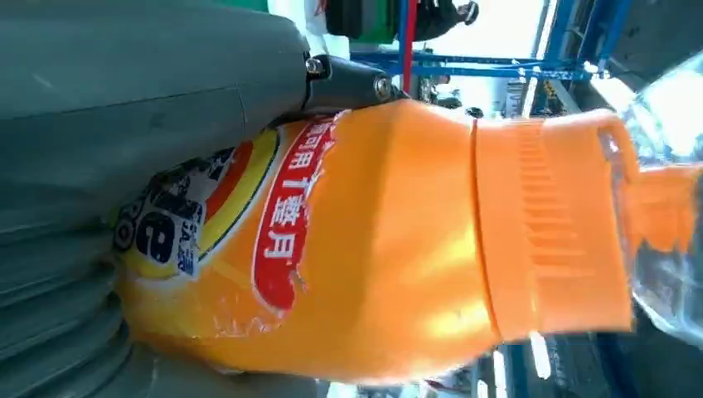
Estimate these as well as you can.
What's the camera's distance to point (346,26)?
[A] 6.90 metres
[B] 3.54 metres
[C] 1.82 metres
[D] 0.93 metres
D

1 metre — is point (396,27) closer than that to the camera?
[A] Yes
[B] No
B

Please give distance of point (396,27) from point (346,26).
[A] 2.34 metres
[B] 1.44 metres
B

